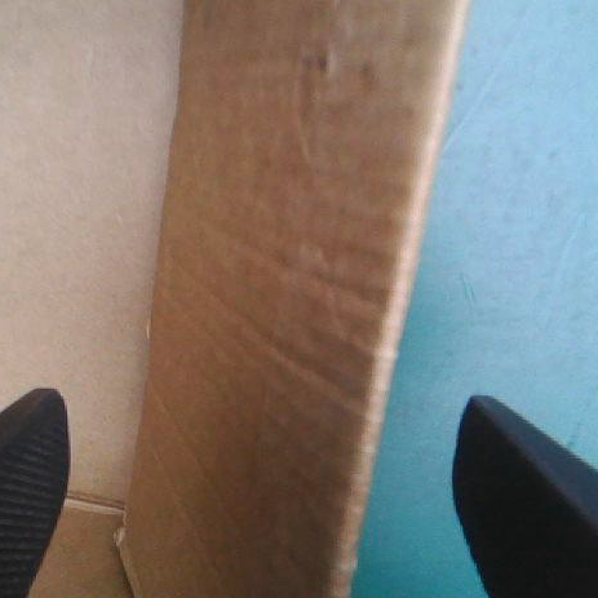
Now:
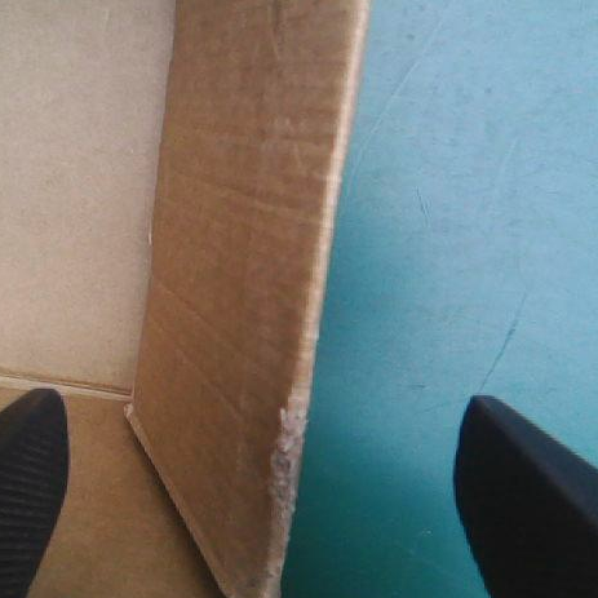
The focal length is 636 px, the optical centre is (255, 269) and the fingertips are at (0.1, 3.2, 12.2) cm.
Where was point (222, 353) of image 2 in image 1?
[227, 532]
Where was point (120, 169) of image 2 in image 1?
[106, 241]
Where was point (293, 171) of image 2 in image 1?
[327, 326]
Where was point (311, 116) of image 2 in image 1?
[354, 257]
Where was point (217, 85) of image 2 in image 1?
[227, 171]
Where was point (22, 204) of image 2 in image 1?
out of view
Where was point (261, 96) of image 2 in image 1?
[283, 205]
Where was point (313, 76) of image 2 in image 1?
[357, 199]
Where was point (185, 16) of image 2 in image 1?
[189, 67]
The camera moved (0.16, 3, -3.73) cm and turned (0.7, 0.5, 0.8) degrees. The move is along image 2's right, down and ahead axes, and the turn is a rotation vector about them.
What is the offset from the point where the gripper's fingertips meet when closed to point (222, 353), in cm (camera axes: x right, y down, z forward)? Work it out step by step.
In image 1: (227, 532)
Lens distortion: small
With the camera's turn undone = (227, 532) rotated by (-0.7, -0.5, -0.8) degrees = (225, 542)
Shift in y = 542 - 353 = 189 px
Pixels from centre = 542 - 269 = 273 px
Depth = (focal length · move down - pixels from centre · move ahead) / shift = (636 · 3 - 273 · (-3.73)) / 189 = (1908 - (-1018.29)) / 189 = 2926.29 / 189 = 15.5 cm
Right of the camera = (x - centre x) · depth / focal length = (222 - 255) · 15.5 / 636 = -0.8 cm
Down from the camera = (y - centre y) · depth / focal length = (353 - 269) · 15.5 / 636 = 2.0 cm
From the fingertips = (right, down, depth) - fingertips = (-0.8, 2.0, 15.5) - (0.1, 3.2, 12.2) = (-0.9, -1.2, 3.3) cm
Between the fingers? no
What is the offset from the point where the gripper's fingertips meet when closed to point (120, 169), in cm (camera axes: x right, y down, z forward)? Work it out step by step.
In image 1: (106, 241)
Lens distortion: small
With the camera's turn undone = (106, 241) rotated by (-0.7, -0.5, -0.8) degrees = (100, 251)
Shift in y = 251 - 169 = 82 px
Pixels from centre = 251 - 269 = -18 px
Depth = (focal length · move down - pixels from centre · move ahead) / shift = (636 · 3 - (-18) · (-3.73)) / 82 = (1908 - 67.14) / 82 = 1840.86 / 82 = 22.4 cm
Right of the camera = (x - centre x) · depth / focal length = (120 - 255) · 22.4 / 636 = -4.8 cm
Down from the camera = (y - centre y) · depth / focal length = (169 - 269) · 22.4 / 636 = -3.5 cm
From the fingertips = (right, down, depth) - fingertips = (-4.8, -3.5, 22.4) - (0.1, 3.2, 12.2) = (-4.9, -6.7, 10.2) cm
Between the fingers? no
